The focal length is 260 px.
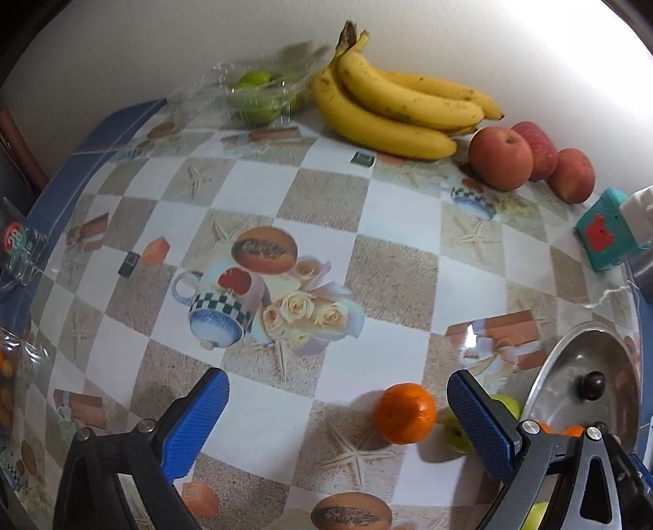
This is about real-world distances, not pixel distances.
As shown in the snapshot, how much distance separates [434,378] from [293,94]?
30.2 centimetres

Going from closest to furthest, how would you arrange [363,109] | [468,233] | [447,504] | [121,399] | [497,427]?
[497,427] → [447,504] → [121,399] → [468,233] → [363,109]

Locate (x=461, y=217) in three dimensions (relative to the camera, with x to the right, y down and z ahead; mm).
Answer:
(120, -45, 212)

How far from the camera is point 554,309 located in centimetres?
17.2

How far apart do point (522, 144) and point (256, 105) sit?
0.943 ft

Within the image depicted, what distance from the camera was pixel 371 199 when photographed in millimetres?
217

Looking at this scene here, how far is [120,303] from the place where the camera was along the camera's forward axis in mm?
177

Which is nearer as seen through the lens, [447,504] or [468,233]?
[447,504]

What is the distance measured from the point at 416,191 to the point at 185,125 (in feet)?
1.058

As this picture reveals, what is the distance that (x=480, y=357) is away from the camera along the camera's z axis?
15.7 cm

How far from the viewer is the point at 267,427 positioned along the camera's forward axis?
139 millimetres

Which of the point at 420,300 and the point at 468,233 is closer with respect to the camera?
the point at 420,300

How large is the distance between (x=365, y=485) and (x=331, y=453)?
0.106 ft

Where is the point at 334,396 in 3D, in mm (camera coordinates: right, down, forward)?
(4, 82, 149)

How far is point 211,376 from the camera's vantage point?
95 millimetres

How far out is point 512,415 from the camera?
0.063m

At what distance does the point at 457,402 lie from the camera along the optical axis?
0.091 meters
